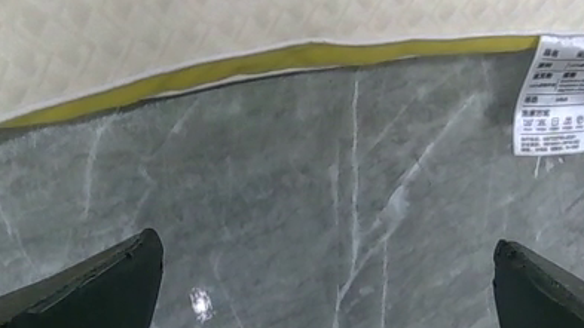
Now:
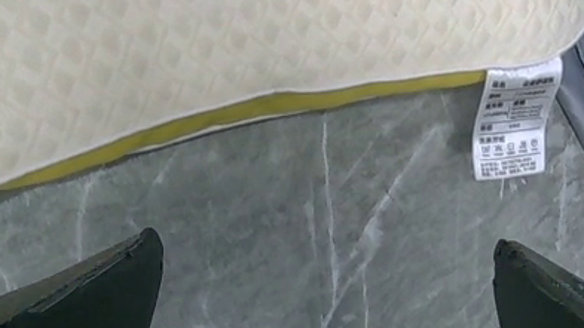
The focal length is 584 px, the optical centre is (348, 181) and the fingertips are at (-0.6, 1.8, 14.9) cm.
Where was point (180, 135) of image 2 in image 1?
[202, 82]
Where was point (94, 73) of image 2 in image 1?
[113, 4]
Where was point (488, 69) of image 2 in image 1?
[541, 34]
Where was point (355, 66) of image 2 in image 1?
[399, 19]
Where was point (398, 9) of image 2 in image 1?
out of view
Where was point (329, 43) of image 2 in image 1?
out of view
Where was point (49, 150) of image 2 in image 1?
[60, 87]
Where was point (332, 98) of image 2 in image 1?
[369, 54]
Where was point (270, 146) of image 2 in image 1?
[297, 102]
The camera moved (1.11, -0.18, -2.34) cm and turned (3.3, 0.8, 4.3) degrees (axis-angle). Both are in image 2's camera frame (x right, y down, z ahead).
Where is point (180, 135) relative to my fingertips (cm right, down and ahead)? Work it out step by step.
Match in image 1: (202, 82)
Lens distortion: small
With the camera's turn undone = (202, 82) rotated by (-3.3, -0.8, -4.3) degrees = (189, 127)
Parallax in x = 189 - 180 = 9 px, too small to triangulate
Estimated depth ≈ 30.2 cm
Right of the camera = (x - centre x) × depth / focal length = (180 - 348) × 30.2 / 584 = -8.7 cm
Down from the camera = (y - centre y) × depth / focal length = (135 - 181) × 30.2 / 584 = -2.4 cm
Offset = (right, down, depth) - fingertips = (-8.7, -2.4, 30.2) - (-0.6, 1.8, 14.9) = (-8.1, -4.2, 15.3) cm
Is that point where the fingertips would close? no
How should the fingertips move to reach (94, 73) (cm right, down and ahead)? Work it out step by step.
Match in image 1: (113, 4)
Lens distortion: small
With the camera's turn undone = (113, 4) rotated by (-3.3, -0.8, -4.3) degrees = (96, 57)
Parallax in y = 57 - 73 = -16 px
Pixels from centre = 57 - 181 = -124 px
Depth = (focal length × move down - pixels from centre × move ahead) / parallax = (584 × (-0.18) - (-124) × (-2.34)) / (-16) = (-105.12 - 290.16) / (-16) = -395.28 / (-16) = 24.7 cm
Right of the camera = (x - centre x) × depth / focal length = (94 - 348) × 24.7 / 584 = -10.7 cm
Down from the camera = (y - centre y) × depth / focal length = (73 - 181) × 24.7 / 584 = -4.6 cm
Offset = (right, down, depth) - fingertips = (-10.7, -4.6, 24.7) - (-0.6, 1.8, 14.9) = (-10.1, -6.4, 9.8) cm
Is that point where the fingertips would close? no
